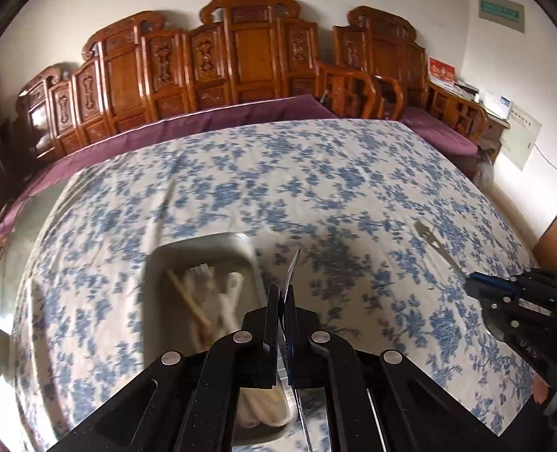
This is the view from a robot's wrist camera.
**Which is more close to camera, the spot at pixel x=419, y=279 or the spot at pixel x=222, y=92?**
spot at pixel x=419, y=279

**the depth at the spot at pixel x=385, y=359, in centimetres? Number only.**
6.2

**I want to know how far the spot at pixel x=292, y=91 is from the camera. (Unit: centimetres) Number only.**
109.4

**What's the camera depth reading for the spot at pixel x=385, y=142, in centimetres? Number only.**
53.0

**What's the depth of the spot at pixel x=250, y=73 in this frame, in centimetres? Number only.**
99.7

